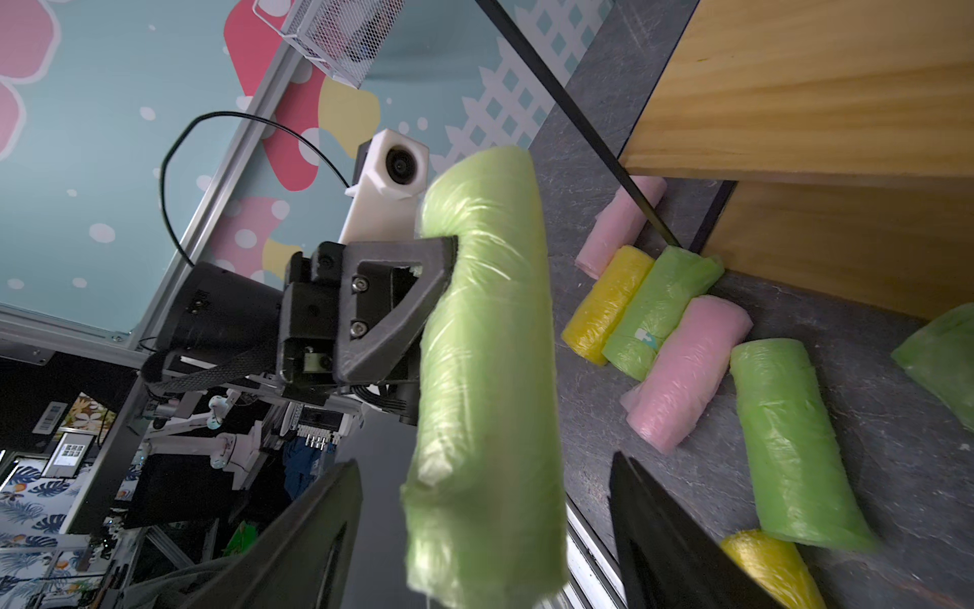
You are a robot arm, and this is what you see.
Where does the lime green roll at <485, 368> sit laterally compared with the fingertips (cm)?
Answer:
0.1 cm to the right.
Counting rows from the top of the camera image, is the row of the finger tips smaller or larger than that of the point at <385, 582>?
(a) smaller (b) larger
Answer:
a
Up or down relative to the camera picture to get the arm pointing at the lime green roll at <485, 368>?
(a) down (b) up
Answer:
b
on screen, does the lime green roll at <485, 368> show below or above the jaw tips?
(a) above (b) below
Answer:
a
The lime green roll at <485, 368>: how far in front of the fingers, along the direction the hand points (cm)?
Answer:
1.5 cm.
